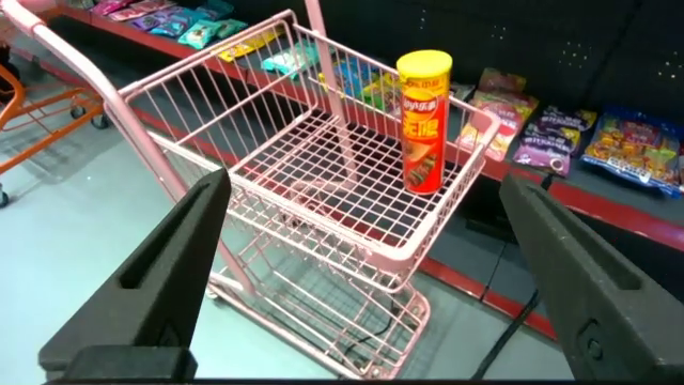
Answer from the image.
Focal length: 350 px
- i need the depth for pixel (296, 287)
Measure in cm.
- It's 110.8 centimeters away.
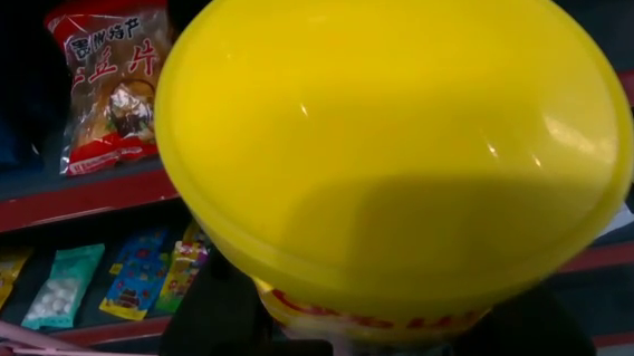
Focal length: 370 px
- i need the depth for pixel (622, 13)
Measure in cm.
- It's 45.1 centimeters away.
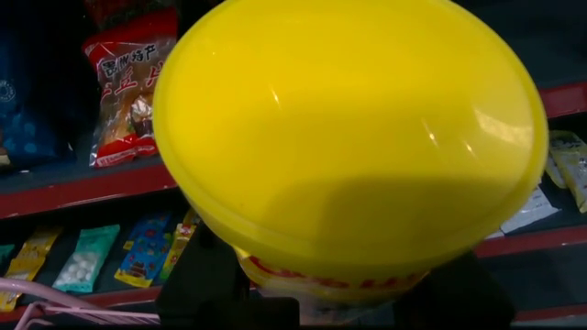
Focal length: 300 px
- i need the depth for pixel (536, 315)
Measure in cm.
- It's 95.1 centimeters away.
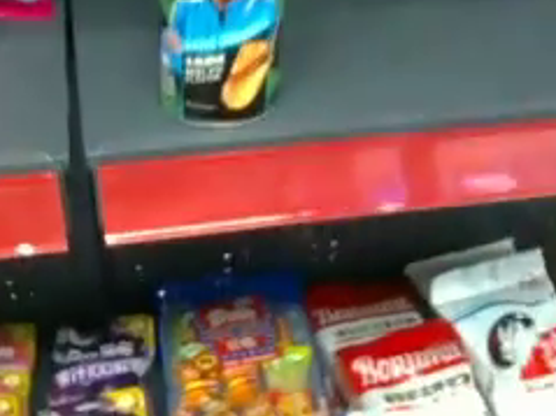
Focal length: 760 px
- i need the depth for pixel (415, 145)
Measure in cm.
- It's 40.1 centimeters away.
